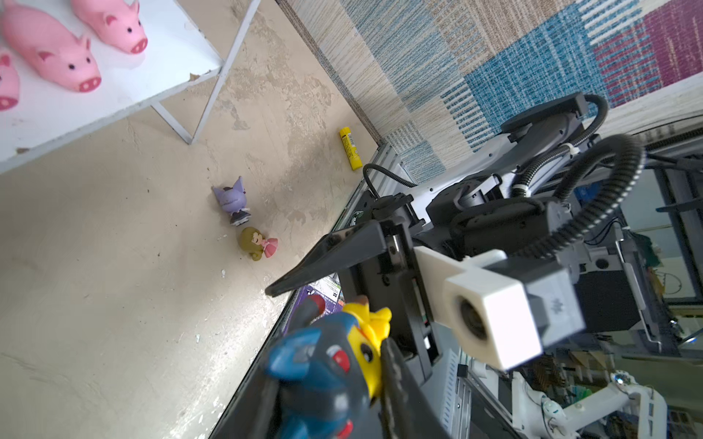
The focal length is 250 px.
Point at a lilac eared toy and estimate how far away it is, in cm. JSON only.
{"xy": [230, 195], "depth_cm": 35.9}
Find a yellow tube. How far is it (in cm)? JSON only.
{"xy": [345, 133], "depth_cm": 59.6}
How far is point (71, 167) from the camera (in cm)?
28.2
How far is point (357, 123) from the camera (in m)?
0.668
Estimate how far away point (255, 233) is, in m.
0.374
